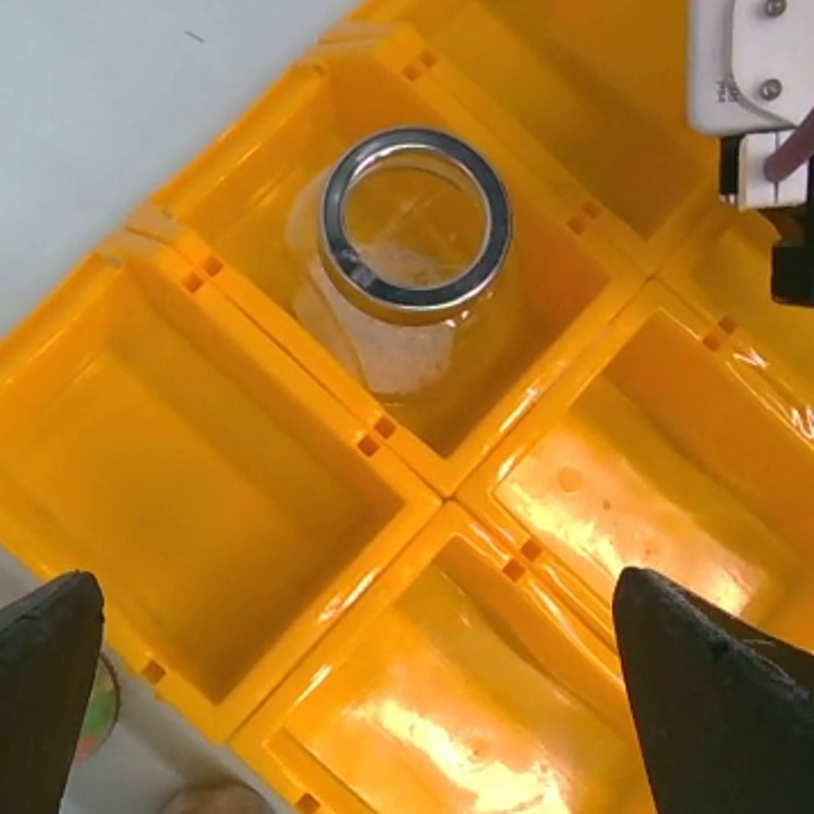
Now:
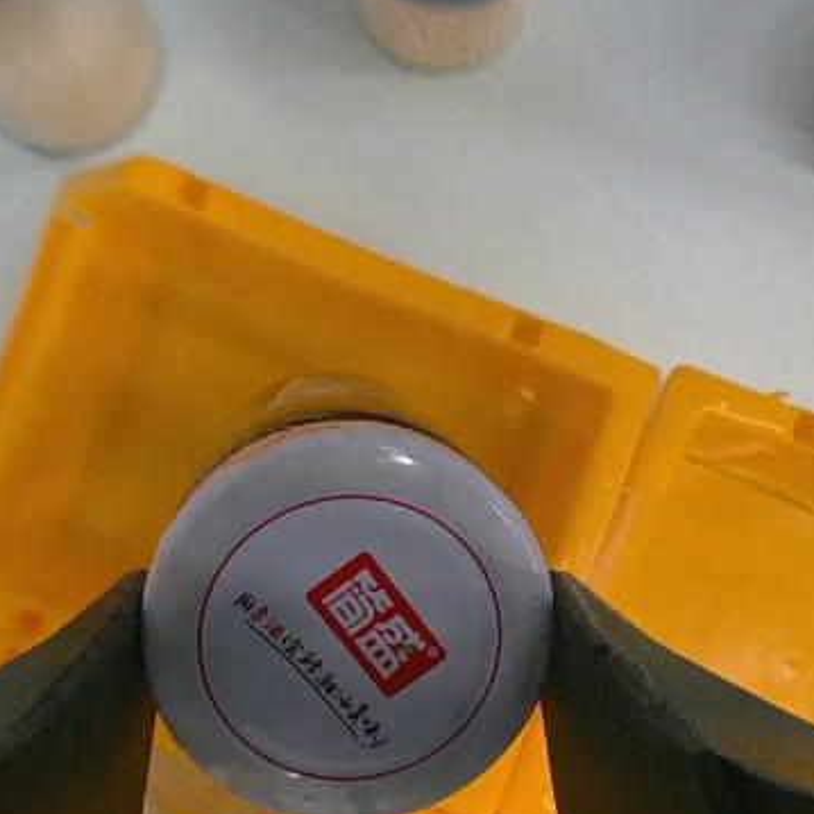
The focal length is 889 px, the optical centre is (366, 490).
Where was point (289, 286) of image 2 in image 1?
out of view
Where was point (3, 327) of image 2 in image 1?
out of view
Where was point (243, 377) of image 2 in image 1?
[530, 60]
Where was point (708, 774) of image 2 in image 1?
on the gripper
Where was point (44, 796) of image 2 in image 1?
on the gripper
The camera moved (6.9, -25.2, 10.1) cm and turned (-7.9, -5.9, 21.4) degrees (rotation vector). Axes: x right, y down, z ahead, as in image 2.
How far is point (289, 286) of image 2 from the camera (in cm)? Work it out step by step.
Match in image 1: out of view, so can't triangulate
Depth by eye ≈ 23.9 cm
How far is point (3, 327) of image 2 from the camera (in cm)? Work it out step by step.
Match in image 1: out of view, so can't triangulate
Depth by eye ≈ 29.6 cm
